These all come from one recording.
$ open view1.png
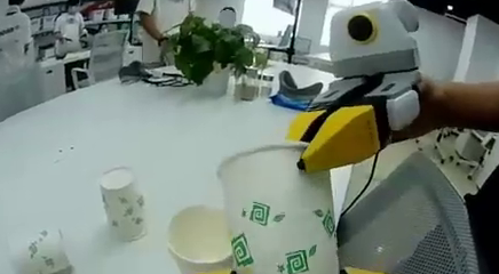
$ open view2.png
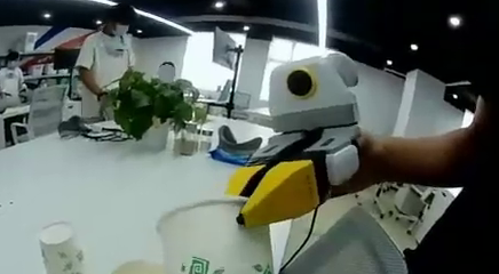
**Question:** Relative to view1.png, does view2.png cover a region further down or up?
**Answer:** up

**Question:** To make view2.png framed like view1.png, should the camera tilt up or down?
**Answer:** down

